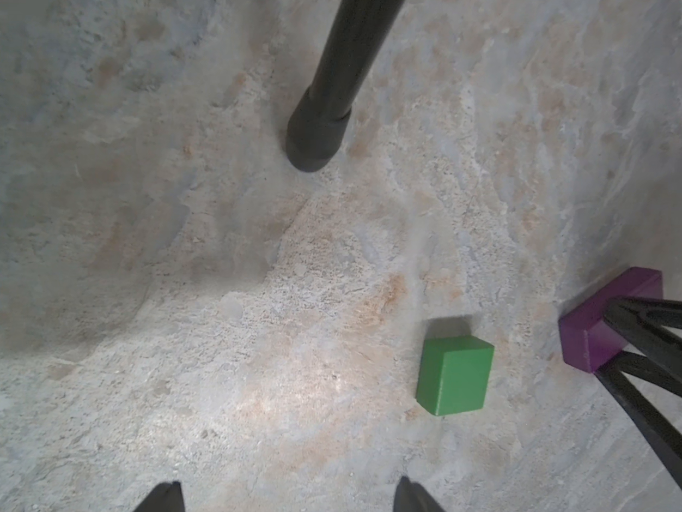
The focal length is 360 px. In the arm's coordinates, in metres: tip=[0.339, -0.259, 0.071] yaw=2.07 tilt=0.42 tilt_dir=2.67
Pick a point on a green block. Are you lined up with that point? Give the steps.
Green block: pixel (459, 357)
Spot straight below the gripper: (242, 390)
Error right in the image ≈ 0.094 m
Error up in the image ≈ 0.005 m
Image right, in the arm's axes = (cos(yaw), sin(yaw)) = (cos(2.07), sin(2.07)) = (-0.479, 0.878)
Image up, in the arm's axes = (-sin(yaw), cos(yaw)) = (-0.878, -0.479)
Move = error right × image right + error up × image up = 0.094 × (-0.479, 0.878) + 0.005 × (-0.878, -0.479) = (-0.049, 0.080) m
Target = tip + move = (0.339, -0.259) + (-0.049, 0.080) = (0.290, -0.179) m
Length of the move = √((-0.049)² + 0.080²) = 0.094 m
Lined up (within 0.02 m)? 0.094 ≥ 0.02, so no
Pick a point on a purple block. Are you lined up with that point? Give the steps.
Purple block: pixel (590, 342)
Spot straight below the gripper: (242, 390)
Error right in the image ≈ 0.179 m
Error up in the image ≈ 0.000 m
Image right, in the arm's axes = (cos(yaw), sin(yaw)) = (cos(2.07), sin(2.07)) = (-0.479, 0.878)
Image up, in the arm's axes = (-sin(yaw), cos(yaw)) = (-0.878, -0.479)
Move = error right × image right + error up × image up = 0.179 × (-0.479, 0.878) + 0.000 × (-0.878, -0.479) = (-0.086, 0.157) m
Target = tip + move = (0.339, -0.259) + (-0.086, 0.157) = (0.253, -0.102) m
Length of the move = √((-0.086)² + 0.157²) = 0.179 m
Lined up (within 0.02 m)? 0.179 ≥ 0.02, so no
